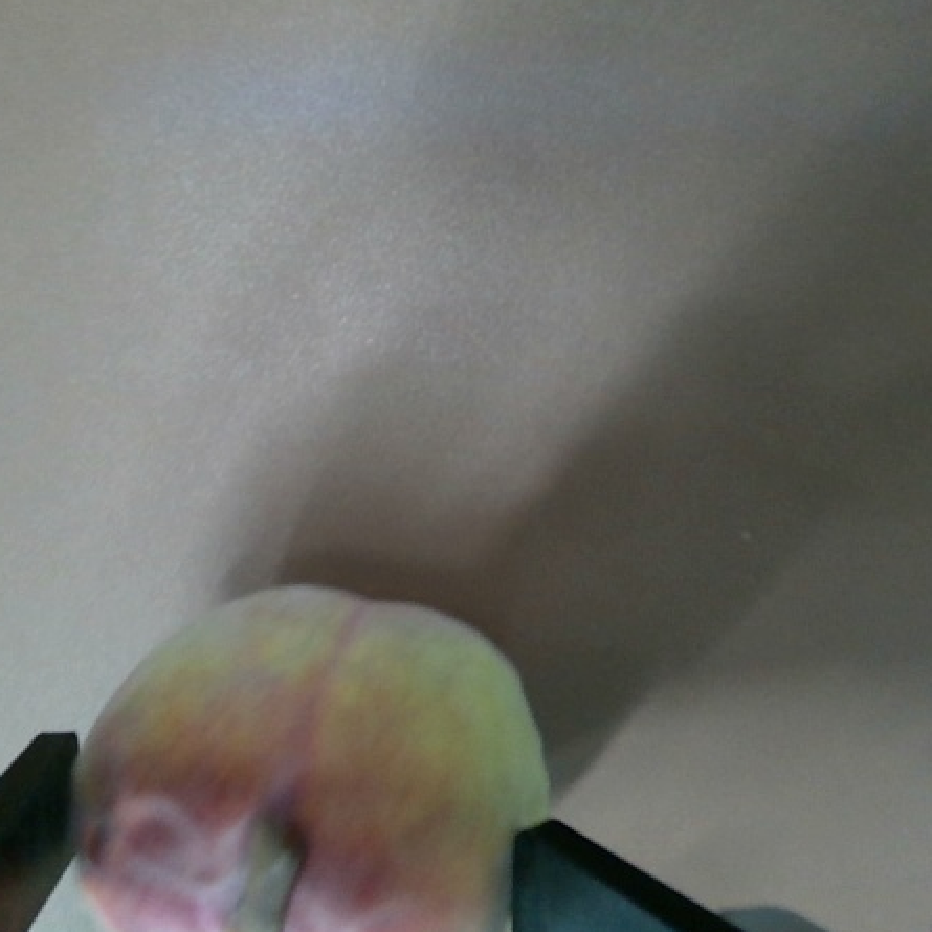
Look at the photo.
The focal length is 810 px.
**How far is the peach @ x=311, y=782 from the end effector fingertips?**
4.8 centimetres

